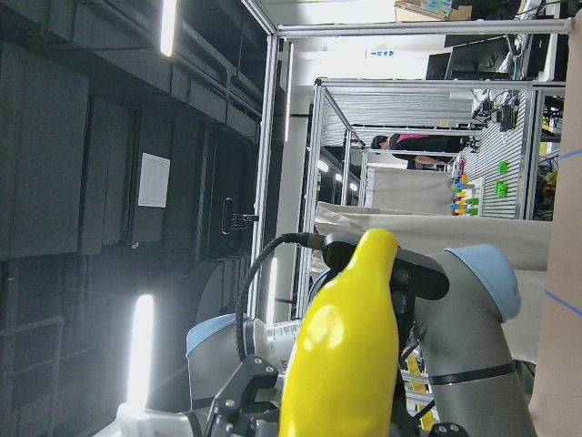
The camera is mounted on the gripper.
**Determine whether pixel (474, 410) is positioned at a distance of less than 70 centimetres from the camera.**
Yes

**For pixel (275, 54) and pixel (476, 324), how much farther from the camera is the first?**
106.5 centimetres

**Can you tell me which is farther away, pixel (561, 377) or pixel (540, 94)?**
Pixel (540, 94)

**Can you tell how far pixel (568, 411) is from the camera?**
101.7 centimetres

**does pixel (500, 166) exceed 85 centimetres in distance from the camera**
Yes

